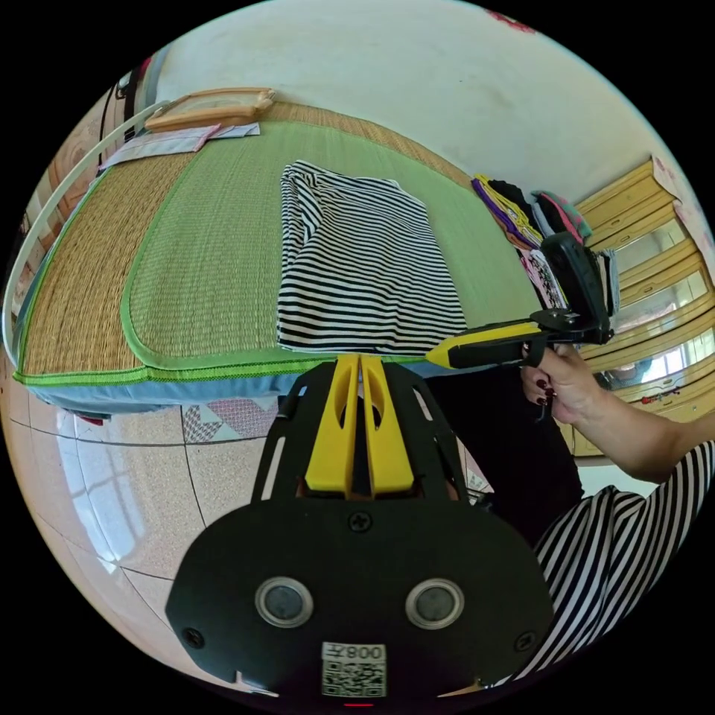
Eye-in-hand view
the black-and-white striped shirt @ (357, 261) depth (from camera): 356 mm
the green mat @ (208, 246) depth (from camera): 267 mm
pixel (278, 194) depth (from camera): 351 mm
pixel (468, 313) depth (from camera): 487 mm
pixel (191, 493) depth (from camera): 676 mm
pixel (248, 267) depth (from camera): 290 mm
